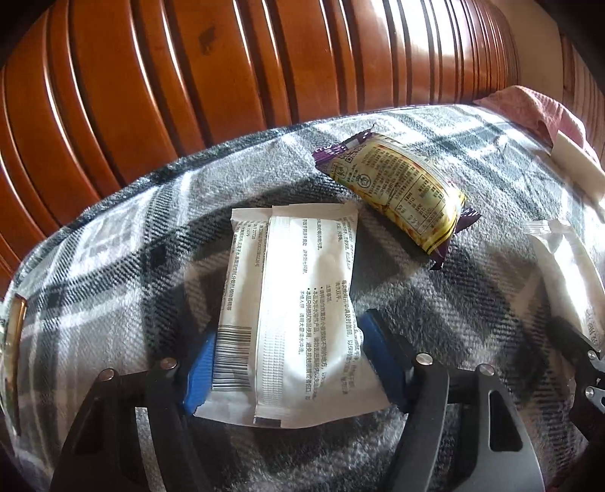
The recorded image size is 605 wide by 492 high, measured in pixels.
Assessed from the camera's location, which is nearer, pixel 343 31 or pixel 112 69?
pixel 112 69

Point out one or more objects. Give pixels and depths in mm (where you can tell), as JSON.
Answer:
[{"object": "puffy snack bag", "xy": [401, 189], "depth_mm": 154}, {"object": "plaid blanket", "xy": [125, 265], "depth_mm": 189}, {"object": "white wipe packet", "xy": [291, 303]}]

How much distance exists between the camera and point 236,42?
0.235 meters

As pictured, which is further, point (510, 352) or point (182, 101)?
point (182, 101)

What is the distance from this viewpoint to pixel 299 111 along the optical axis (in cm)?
32.9

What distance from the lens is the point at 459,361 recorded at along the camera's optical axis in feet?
0.355

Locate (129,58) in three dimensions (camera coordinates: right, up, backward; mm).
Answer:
(-191, 206, -185)

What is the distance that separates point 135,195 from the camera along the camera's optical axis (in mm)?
267

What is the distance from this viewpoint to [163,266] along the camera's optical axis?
18.2 cm

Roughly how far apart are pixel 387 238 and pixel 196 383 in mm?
137

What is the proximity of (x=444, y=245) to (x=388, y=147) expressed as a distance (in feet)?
0.232

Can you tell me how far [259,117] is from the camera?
1.011 ft

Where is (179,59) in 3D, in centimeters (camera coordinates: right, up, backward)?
(-14.1, 21.0, -21.9)

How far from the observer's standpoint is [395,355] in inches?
3.05

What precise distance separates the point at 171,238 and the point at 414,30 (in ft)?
1.543

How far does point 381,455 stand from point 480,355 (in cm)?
6.7

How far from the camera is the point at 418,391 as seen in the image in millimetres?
62

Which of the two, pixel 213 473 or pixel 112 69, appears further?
pixel 112 69
